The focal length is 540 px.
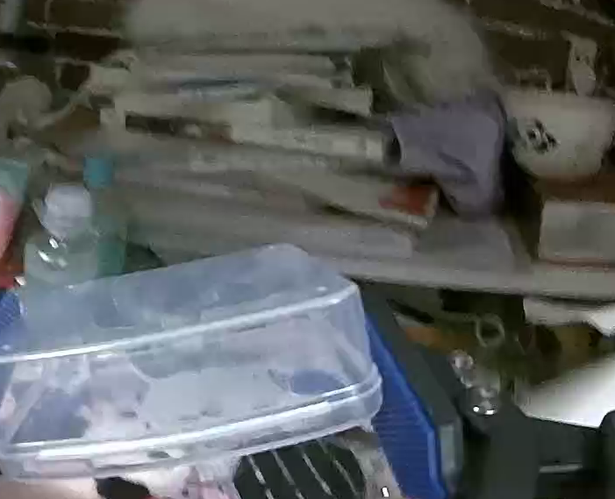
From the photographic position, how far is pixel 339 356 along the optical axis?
0.10 metres

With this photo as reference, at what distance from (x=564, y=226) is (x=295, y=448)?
0.778 ft

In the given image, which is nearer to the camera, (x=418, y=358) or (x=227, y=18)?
(x=418, y=358)

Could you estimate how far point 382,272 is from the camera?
364 millimetres

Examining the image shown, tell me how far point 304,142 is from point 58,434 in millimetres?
341

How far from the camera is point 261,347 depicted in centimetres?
9.3

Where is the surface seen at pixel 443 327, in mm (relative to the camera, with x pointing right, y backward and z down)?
(109, -417, 64)

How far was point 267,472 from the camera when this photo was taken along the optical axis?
24.7 centimetres

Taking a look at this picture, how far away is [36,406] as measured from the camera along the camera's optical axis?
84 mm

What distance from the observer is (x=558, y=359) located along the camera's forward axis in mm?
399

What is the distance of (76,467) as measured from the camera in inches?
3.42

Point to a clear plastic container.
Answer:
[182, 363]

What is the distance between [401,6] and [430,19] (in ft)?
0.10

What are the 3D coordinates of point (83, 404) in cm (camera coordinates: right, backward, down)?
(-3.7, -8.6, 2.9)

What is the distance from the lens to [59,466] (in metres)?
0.09

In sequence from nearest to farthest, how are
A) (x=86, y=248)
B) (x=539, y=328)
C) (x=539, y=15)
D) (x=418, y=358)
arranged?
(x=418, y=358)
(x=86, y=248)
(x=539, y=328)
(x=539, y=15)

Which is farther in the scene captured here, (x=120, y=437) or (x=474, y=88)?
(x=474, y=88)

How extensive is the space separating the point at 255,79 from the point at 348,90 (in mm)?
84
